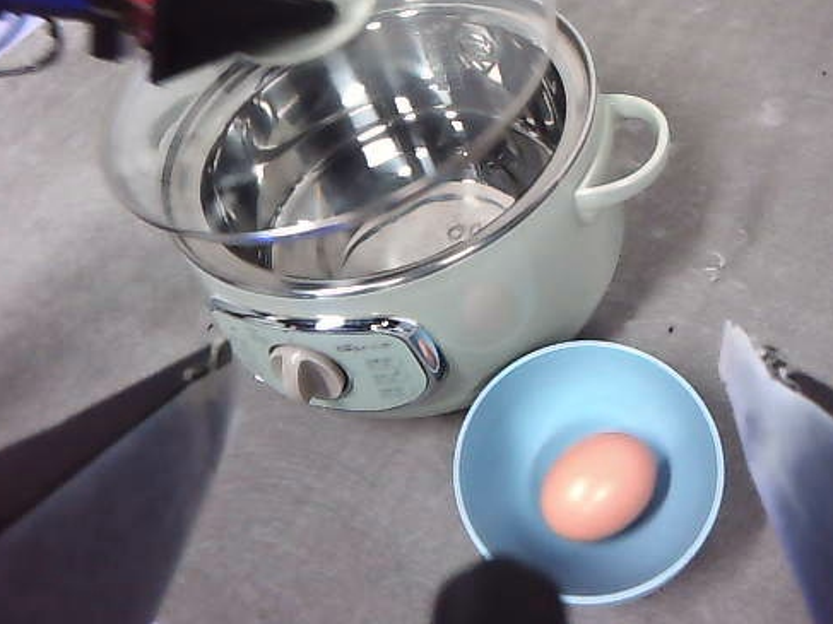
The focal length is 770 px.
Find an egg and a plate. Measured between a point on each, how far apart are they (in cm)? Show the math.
Egg: pixel (597, 486), depth ≈ 35.4 cm
Plate: pixel (491, 445), depth ≈ 38.1 cm
Offset across the image ≈ 5.0 cm
Depth offset = 38.1 - 35.4 = 2.7 cm
Distance = √(offset across the image² + depth offset²) = √(5.0² + 2.7²) = 5.7 cm
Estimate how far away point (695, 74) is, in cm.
57.7
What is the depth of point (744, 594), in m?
0.35
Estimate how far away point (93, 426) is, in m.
0.10
